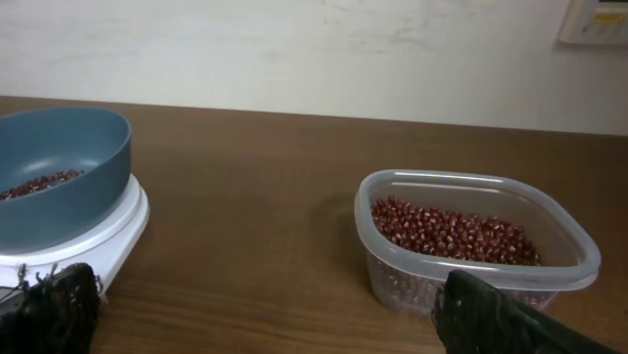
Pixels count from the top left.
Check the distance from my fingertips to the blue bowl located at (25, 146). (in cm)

37.0cm

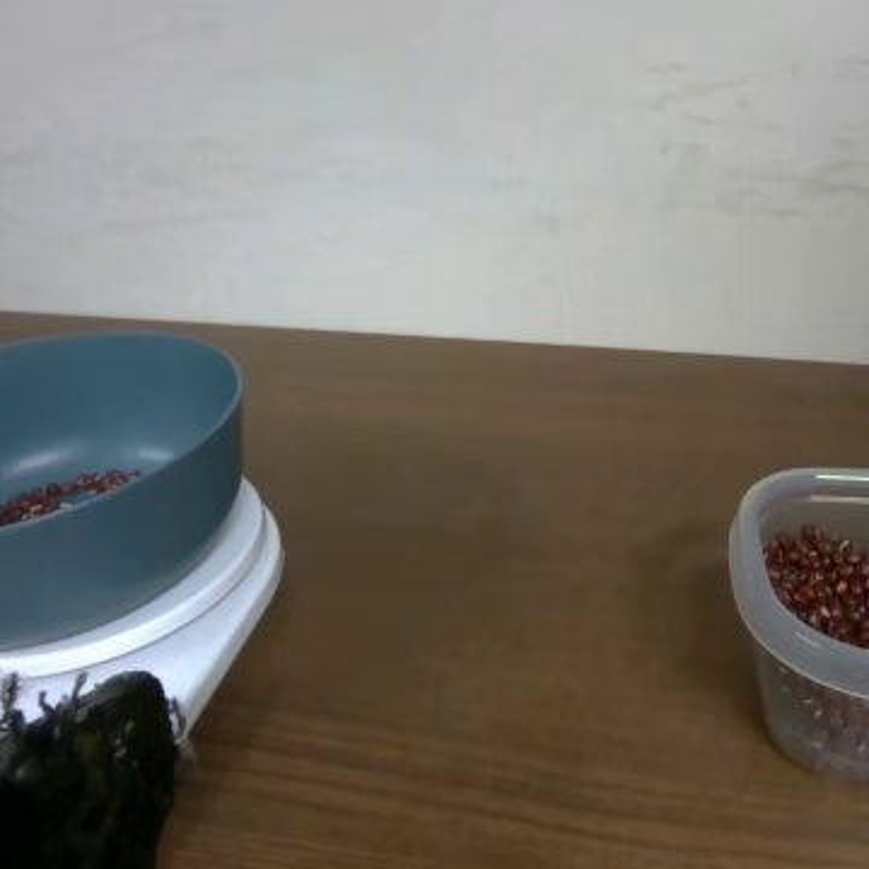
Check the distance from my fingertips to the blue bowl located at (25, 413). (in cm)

37.0cm

